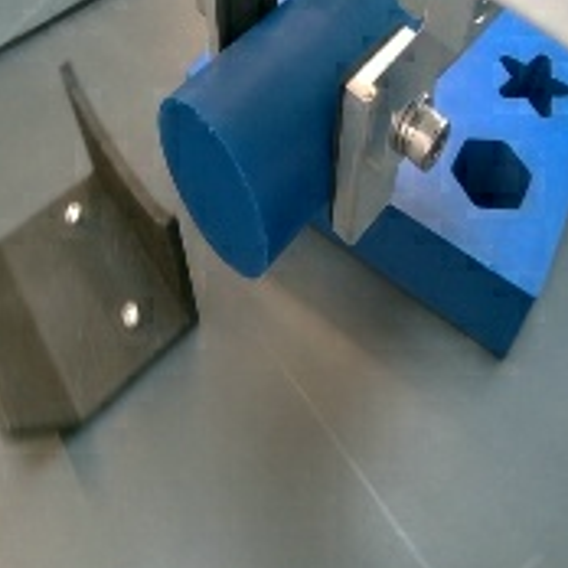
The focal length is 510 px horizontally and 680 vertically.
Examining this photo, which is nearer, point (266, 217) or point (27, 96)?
point (266, 217)

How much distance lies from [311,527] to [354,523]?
21 mm

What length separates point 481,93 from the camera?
0.31 metres

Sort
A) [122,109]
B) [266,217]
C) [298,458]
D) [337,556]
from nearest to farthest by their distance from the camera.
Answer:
[266,217], [337,556], [298,458], [122,109]

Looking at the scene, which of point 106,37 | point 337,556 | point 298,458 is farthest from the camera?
point 106,37

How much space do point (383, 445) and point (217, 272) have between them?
0.412ft

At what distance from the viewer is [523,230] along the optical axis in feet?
0.87

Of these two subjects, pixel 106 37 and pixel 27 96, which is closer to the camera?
pixel 27 96

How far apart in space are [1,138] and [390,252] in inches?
11.49

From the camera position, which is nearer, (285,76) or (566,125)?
(285,76)

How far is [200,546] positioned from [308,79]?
193 mm

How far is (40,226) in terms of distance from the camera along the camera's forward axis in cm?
32.7

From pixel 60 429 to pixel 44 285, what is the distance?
77mm

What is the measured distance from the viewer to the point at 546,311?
0.992 feet

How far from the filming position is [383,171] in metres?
0.12

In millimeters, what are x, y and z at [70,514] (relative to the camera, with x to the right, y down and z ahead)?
(-108, 87, 259)

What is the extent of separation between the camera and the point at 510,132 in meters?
0.30

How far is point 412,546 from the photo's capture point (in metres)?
0.25

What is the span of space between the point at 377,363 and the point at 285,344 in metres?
0.05

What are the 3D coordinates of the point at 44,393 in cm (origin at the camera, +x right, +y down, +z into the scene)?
(-12.6, 4.3, 26.7)

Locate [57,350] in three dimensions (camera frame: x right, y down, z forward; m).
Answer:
(-0.129, 0.029, 0.289)

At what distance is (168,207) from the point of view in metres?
0.34

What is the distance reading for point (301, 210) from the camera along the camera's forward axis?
0.12 metres
